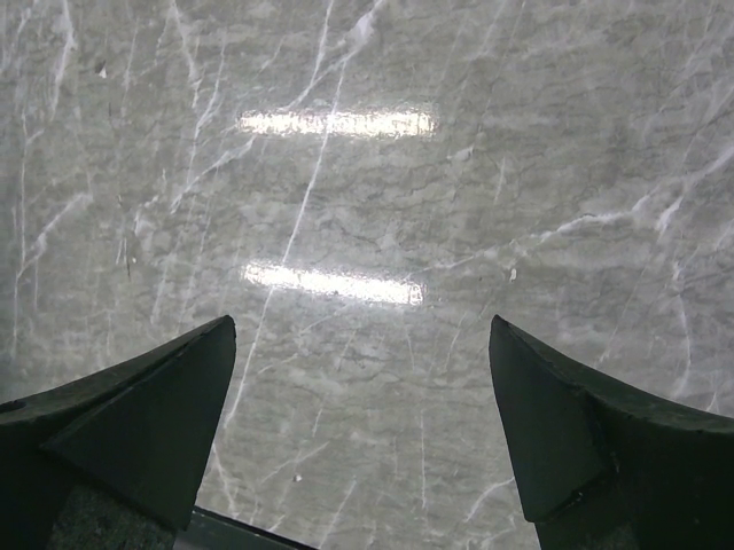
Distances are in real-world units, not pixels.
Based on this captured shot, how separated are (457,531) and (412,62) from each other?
34.7 cm

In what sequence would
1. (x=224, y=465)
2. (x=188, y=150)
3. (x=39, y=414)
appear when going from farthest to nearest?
1. (x=224, y=465)
2. (x=188, y=150)
3. (x=39, y=414)

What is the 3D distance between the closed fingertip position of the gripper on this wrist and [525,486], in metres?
0.07

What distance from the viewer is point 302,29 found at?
303mm

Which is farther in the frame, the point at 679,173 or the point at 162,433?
the point at 679,173

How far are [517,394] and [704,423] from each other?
0.178ft

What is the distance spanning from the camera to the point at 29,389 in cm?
51.4

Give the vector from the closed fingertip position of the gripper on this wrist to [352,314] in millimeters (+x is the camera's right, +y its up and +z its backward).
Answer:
(-12, -13, -192)

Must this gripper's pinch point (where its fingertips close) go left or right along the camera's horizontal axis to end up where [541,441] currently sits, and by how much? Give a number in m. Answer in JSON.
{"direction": "right", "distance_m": 0.043}

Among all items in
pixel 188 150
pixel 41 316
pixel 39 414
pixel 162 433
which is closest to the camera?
pixel 39 414

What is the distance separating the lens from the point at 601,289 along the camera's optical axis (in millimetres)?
275

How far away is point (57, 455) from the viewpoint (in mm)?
68

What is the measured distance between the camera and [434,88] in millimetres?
282

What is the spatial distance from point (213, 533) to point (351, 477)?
189 mm

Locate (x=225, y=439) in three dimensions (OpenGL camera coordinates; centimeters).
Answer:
(-14.1, -15.6, -42.0)

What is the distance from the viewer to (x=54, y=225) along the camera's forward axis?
1.422 feet

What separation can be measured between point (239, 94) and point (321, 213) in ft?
0.35

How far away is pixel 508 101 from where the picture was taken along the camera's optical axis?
0.27 m

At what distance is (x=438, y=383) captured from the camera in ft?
1.08

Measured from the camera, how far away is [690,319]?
10.32 inches

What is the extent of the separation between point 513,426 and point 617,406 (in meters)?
0.05

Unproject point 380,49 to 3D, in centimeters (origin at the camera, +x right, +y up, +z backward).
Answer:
(0.3, 14.3, -28.8)

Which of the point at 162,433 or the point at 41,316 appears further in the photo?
the point at 41,316

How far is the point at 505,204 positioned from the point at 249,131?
7.61 inches

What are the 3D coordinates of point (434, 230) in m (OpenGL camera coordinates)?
(0.039, 0.028, -0.304)

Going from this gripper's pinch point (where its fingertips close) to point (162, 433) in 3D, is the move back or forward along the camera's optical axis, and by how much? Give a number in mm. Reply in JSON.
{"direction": "back", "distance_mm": 50}
